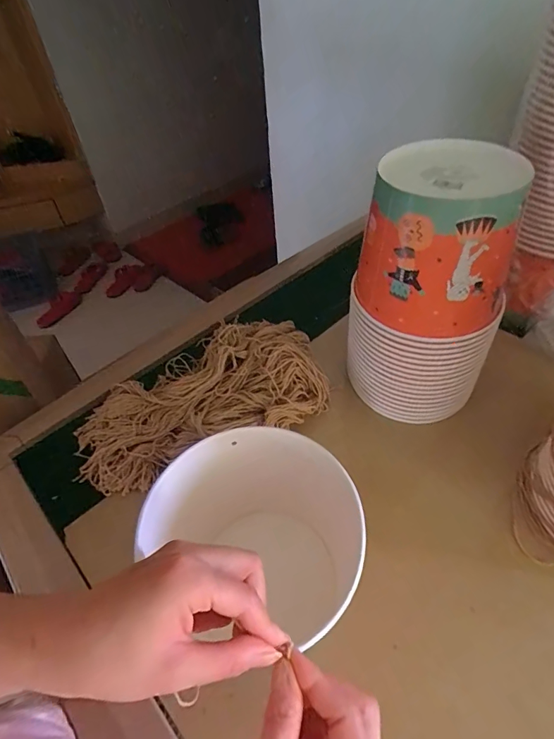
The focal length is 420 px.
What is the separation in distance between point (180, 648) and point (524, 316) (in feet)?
1.844

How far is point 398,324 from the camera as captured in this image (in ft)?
1.331

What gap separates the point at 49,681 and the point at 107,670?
0.030 m

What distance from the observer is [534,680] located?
1.050 feet

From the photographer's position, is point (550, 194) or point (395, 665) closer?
point (395, 665)

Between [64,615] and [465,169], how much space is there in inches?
17.35

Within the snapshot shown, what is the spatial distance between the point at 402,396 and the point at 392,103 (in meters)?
1.005

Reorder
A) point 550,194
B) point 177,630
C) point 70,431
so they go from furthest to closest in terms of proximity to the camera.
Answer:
point 70,431
point 550,194
point 177,630

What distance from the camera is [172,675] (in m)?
0.204

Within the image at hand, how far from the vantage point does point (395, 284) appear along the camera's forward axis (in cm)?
39.0

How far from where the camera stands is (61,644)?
0.671 feet

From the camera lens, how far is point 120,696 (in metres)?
0.202

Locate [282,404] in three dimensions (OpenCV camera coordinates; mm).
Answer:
(6, 41, 486)

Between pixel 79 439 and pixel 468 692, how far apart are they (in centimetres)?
47.3

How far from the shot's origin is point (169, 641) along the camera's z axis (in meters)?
0.203

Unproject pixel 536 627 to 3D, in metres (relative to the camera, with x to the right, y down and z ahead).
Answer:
(0.215, 0.214, 0.344)

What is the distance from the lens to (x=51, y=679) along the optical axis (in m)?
0.202

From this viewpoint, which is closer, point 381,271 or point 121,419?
point 381,271

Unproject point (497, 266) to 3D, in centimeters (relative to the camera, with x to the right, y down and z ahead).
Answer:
(19.5, -9.1, 36.8)

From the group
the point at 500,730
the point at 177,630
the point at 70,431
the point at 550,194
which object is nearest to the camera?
the point at 177,630

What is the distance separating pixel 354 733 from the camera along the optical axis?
8.02 inches

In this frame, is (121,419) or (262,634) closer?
(262,634)

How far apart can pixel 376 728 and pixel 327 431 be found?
31.2 centimetres
